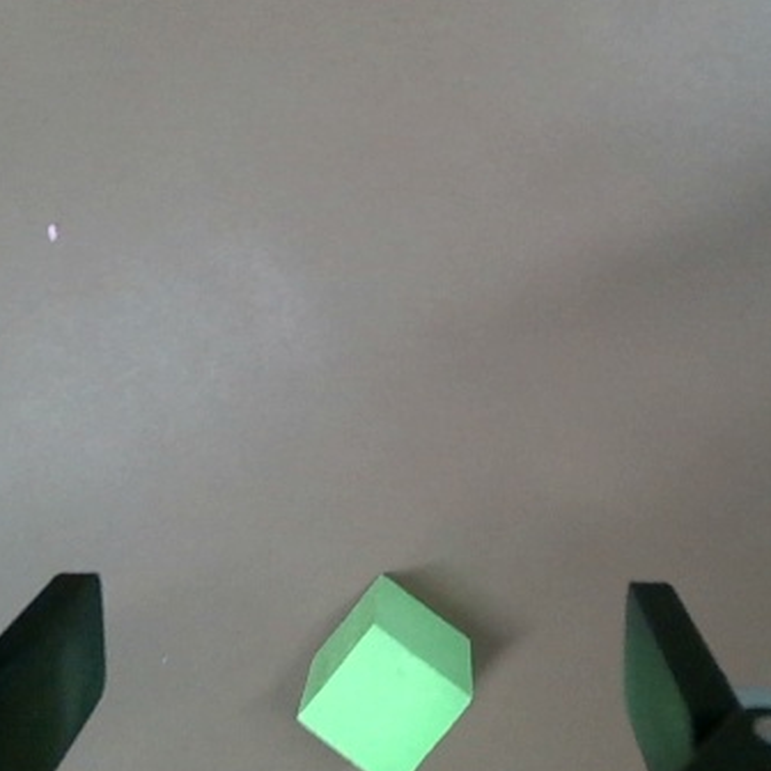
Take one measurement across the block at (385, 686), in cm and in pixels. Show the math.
True size ≈ 8.1 cm
Endpoints: (336, 751), (440, 617)
Size in the image = √((440 − 336)² + (751 − 617)²) = 170 px
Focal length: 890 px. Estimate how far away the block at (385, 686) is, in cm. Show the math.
Distance from the camera = focal length × true size / size in the image = 890 × 8.1 / 170 = 42.4 cm
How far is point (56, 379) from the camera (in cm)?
47.1
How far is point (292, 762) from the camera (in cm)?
48.0
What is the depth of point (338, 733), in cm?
41.7
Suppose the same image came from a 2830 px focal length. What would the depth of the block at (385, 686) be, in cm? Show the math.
Distance from the camera = focal length × true size / size in the image = 2830 × 8.1 / 170 = 134.8 cm
